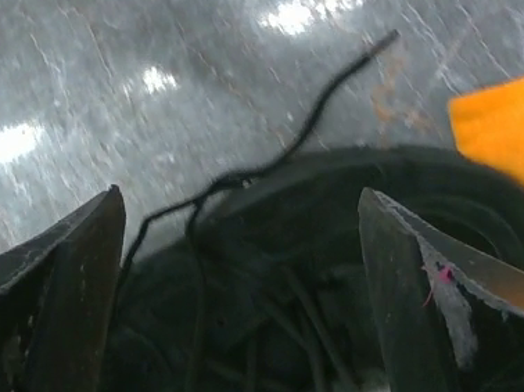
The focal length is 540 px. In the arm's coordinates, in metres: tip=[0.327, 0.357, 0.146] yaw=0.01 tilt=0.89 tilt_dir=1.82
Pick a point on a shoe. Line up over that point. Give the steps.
Shoe: at (289, 335)
Where the gripper would land: (304, 174)
Error right in the picture: about 0.001 m
Error up in the picture: about -0.055 m
Picture right, in the arm's axes = (cos(yaw), sin(yaw)) = (cos(0.01), sin(0.01)) = (1.000, 0.010)
Picture up, in the arm's axes = (-sin(yaw), cos(yaw)) = (-0.010, 1.000)
Move = error right * picture right + error up * picture up = 0.001 * (1.000, 0.010) + (-0.055) * (-0.010, 1.000) = (0.002, -0.055) m
New position = tip + move = (0.327, 0.357) + (0.002, -0.055) = (0.329, 0.302) m
Length of the move = sqrt(0.002^2 + (-0.055)^2) = 0.055 m
Lined up before the move (within 0.02 m)? 0.055 >= 0.02, so no
